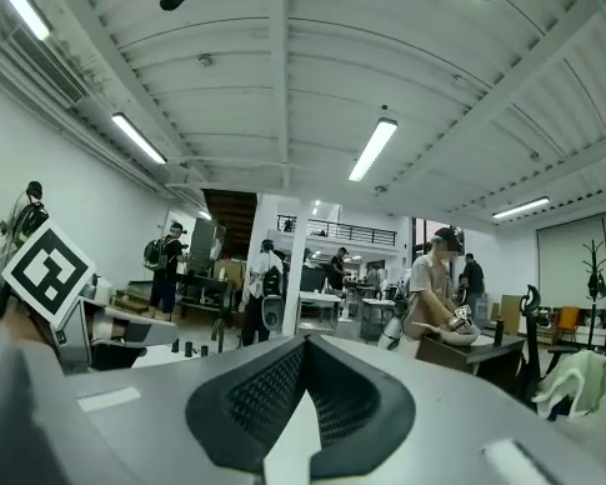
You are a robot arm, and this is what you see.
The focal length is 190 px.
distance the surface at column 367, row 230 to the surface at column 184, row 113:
4.19 meters
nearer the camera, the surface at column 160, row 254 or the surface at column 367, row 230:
The surface at column 160, row 254
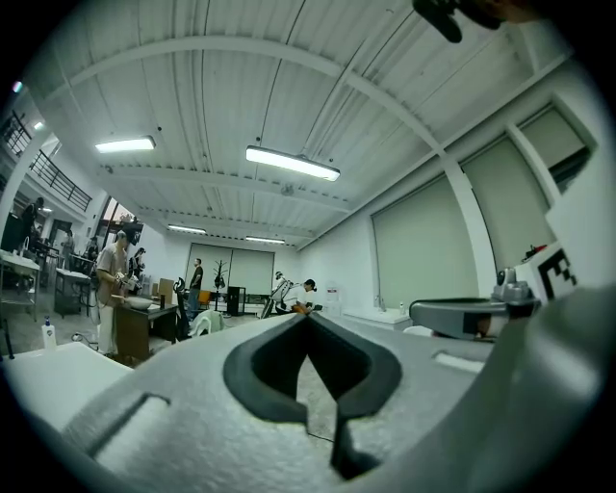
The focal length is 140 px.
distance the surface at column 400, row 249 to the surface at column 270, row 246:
3.95 meters
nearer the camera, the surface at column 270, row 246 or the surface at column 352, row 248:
The surface at column 352, row 248
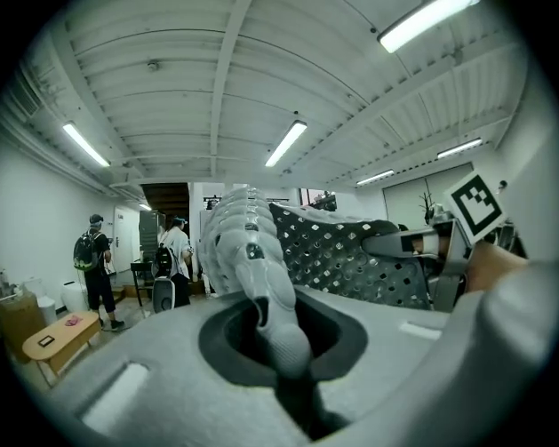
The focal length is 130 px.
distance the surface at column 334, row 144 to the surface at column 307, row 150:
0.62 meters
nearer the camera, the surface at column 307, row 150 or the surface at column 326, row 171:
The surface at column 307, row 150
